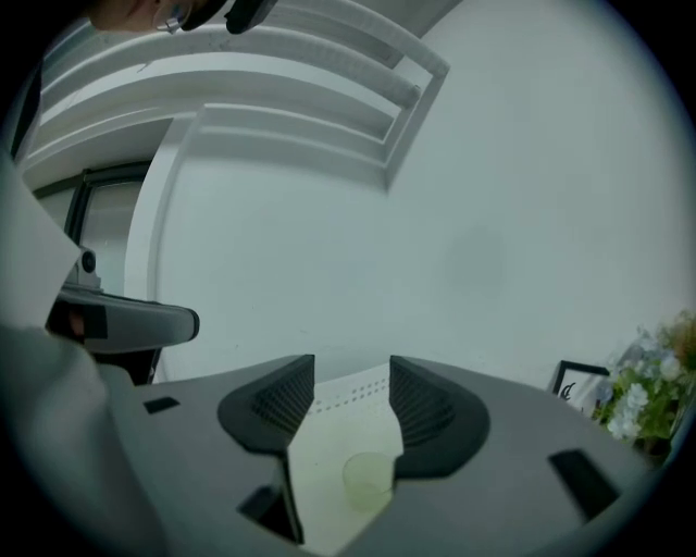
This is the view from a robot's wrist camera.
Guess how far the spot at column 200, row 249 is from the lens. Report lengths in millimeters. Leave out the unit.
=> 435
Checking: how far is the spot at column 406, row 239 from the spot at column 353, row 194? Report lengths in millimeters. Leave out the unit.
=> 312
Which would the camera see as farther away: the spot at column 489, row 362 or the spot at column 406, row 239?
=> spot at column 406, row 239
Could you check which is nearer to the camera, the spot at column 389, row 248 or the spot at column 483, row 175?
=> spot at column 483, row 175
